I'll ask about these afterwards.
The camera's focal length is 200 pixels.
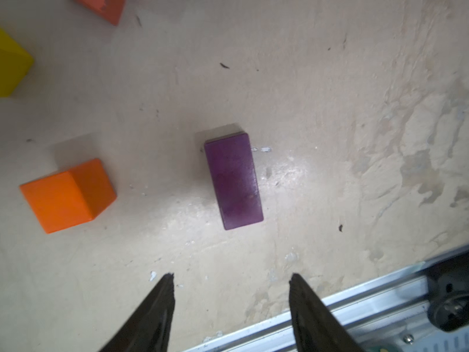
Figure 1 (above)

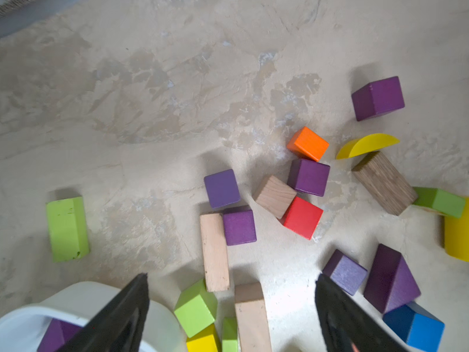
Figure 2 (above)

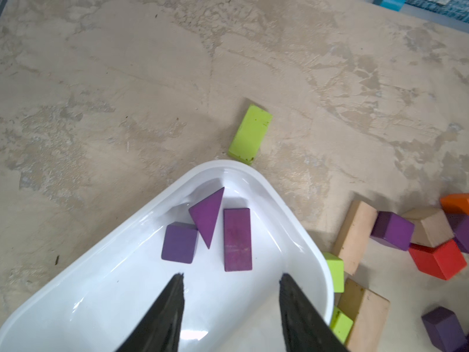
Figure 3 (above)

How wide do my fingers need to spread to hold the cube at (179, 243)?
About 2.9 cm across.

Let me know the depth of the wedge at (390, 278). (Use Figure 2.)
Its depth is about 18.7 cm.

